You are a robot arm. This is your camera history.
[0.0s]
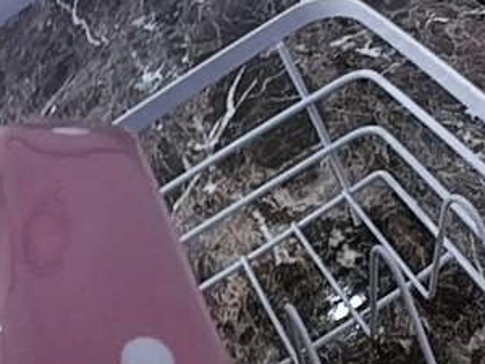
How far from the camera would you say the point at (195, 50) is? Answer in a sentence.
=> The distance between the lens and the point at (195, 50) is 18.1 inches.
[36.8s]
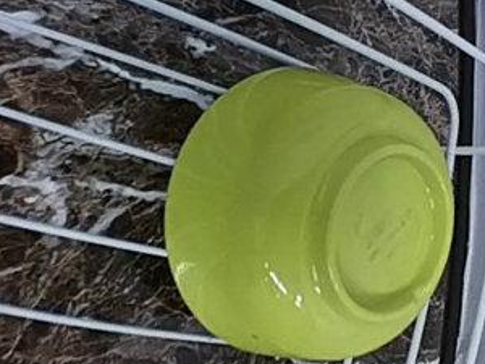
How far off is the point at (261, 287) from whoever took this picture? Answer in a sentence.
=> In this image, the depth of the point at (261, 287) is roughly 6.4 inches.
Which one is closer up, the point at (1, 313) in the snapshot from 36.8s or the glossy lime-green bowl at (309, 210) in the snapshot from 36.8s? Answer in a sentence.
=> Comparing the point at (1, 313) in the snapshot from 36.8s with the glossy lime-green bowl at (309, 210) in the snapshot from 36.8s, the nearer to the camera is the glossy lime-green bowl at (309, 210) in the snapshot from 36.8s.
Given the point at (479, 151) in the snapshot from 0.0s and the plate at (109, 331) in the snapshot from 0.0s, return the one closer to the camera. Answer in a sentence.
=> Looking at the point at (479, 151) in the snapshot from 0.0s and the plate at (109, 331) in the snapshot from 0.0s, the camera sits closer to the plate at (109, 331) in the snapshot from 0.0s.
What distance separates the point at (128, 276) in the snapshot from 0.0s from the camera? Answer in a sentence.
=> The camera's distance to the point at (128, 276) in the snapshot from 0.0s comes out to 2.8 inches.
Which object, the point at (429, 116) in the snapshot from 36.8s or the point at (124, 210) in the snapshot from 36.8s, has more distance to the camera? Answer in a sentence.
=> Of the two, the point at (429, 116) in the snapshot from 36.8s and the point at (124, 210) in the snapshot from 36.8s, the farther is the point at (429, 116) in the snapshot from 36.8s.
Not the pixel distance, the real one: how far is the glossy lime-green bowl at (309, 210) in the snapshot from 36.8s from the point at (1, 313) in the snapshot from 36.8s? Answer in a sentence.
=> A string stretched from the glossy lime-green bowl at (309, 210) in the snapshot from 36.8s to the point at (1, 313) in the snapshot from 36.8s would measure 4.6 inches.
